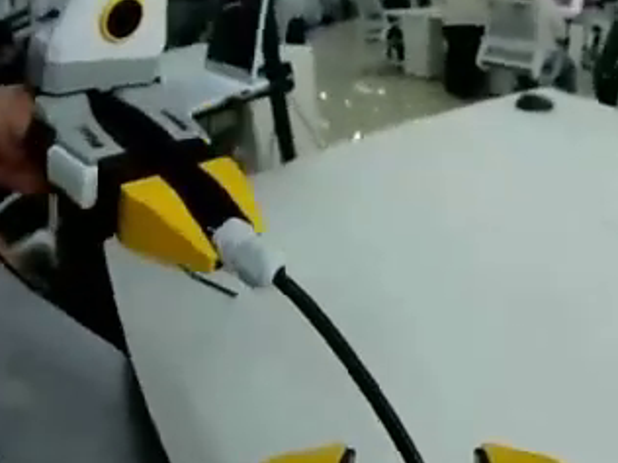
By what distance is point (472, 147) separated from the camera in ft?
2.293

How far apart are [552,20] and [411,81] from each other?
1792mm

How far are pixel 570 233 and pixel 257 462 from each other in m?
0.444

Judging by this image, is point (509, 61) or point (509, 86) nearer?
point (509, 61)

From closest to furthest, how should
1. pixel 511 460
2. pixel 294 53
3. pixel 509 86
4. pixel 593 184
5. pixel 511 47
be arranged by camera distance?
pixel 511 460 < pixel 593 184 < pixel 294 53 < pixel 511 47 < pixel 509 86

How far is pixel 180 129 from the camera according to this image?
0.668ft

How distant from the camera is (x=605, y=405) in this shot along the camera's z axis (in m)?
0.251

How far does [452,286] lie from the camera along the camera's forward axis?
408mm

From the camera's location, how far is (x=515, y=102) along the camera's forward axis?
2.944ft

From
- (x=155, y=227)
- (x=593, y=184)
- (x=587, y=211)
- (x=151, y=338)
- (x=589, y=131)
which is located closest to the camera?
(x=155, y=227)

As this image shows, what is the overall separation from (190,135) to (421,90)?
3.789 metres

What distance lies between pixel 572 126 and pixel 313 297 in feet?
2.426

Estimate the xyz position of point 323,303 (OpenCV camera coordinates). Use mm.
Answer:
(14, 73, 416)

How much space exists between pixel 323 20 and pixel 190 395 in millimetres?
5672

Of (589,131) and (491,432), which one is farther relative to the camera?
(589,131)

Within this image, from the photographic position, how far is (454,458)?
253mm

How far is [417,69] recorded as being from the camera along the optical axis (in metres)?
3.833

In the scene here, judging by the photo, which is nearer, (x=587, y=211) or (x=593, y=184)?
(x=587, y=211)

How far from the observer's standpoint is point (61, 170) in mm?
161

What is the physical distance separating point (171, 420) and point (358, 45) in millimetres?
5175

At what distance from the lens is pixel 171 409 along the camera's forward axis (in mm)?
328

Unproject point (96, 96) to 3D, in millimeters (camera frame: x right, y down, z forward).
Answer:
(-124, -75, 206)

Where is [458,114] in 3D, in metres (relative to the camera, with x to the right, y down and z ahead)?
(0.330, -0.271, 0.870)
